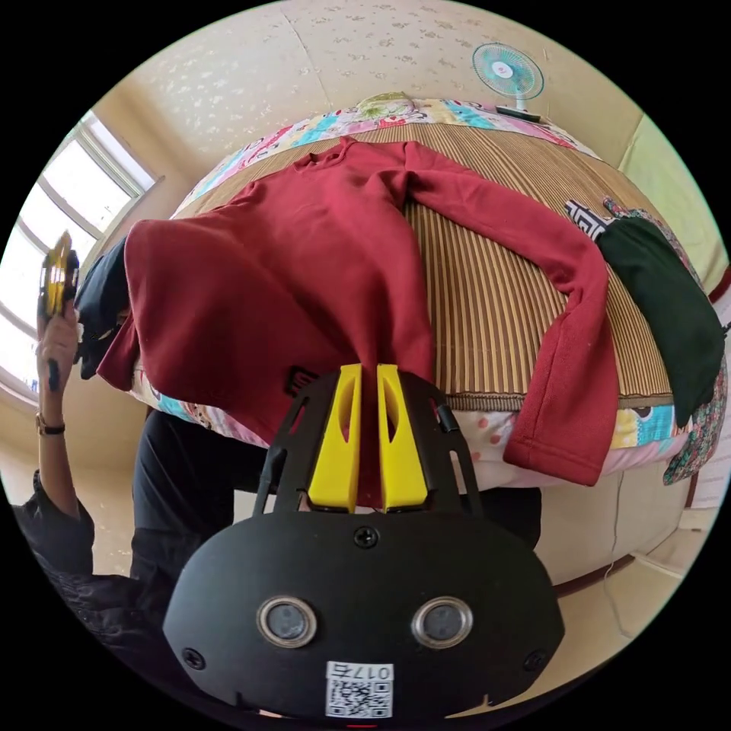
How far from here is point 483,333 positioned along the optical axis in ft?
0.61

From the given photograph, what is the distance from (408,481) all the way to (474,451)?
0.459 ft

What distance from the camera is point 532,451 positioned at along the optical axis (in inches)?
5.17

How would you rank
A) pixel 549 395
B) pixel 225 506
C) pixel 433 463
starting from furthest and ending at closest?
pixel 225 506, pixel 549 395, pixel 433 463

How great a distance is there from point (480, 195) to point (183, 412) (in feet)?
1.86

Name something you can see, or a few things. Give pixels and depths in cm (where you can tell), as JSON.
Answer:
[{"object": "red long sleeve", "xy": [327, 229]}, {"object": "floral cloth", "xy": [689, 441]}, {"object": "dark folded garment", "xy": [670, 304]}, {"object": "striped bed mat", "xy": [487, 304], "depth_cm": 19.1}, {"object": "fan", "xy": [506, 73]}]

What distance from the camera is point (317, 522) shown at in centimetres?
4.7

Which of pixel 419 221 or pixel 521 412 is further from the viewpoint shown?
pixel 419 221

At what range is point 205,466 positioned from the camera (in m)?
0.36

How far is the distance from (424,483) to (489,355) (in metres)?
0.16

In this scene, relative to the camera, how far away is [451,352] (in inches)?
7.33

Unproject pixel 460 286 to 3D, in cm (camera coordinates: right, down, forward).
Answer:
(9.9, -9.3, 20.4)

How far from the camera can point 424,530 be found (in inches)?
1.77

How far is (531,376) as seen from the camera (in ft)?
0.53

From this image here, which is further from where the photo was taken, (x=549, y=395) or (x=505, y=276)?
(x=505, y=276)

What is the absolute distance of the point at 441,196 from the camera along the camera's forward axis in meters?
0.23

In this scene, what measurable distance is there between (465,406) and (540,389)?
0.07 metres

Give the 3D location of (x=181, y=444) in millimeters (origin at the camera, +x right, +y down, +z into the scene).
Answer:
(-390, 147, 333)
